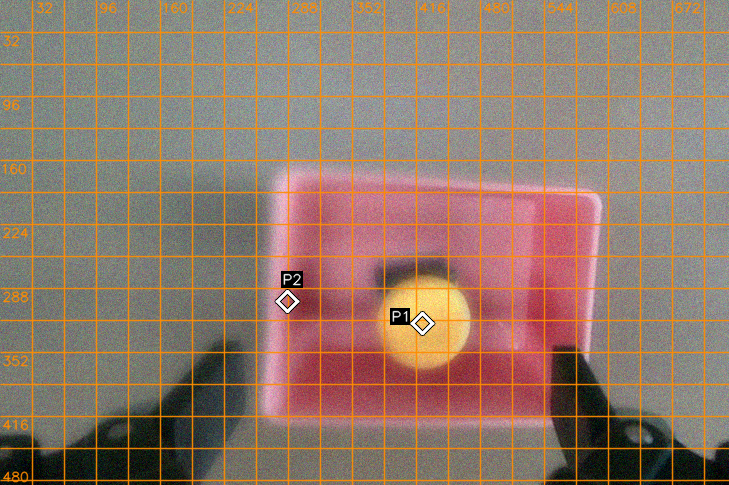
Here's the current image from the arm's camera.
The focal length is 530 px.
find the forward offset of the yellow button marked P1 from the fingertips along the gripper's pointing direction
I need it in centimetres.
4.9 centimeters.
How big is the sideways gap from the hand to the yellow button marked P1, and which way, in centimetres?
Right: 0.5 centimeters.
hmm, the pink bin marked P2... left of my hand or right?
Left.
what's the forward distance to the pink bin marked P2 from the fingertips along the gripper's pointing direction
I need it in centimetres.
7.9 centimeters.
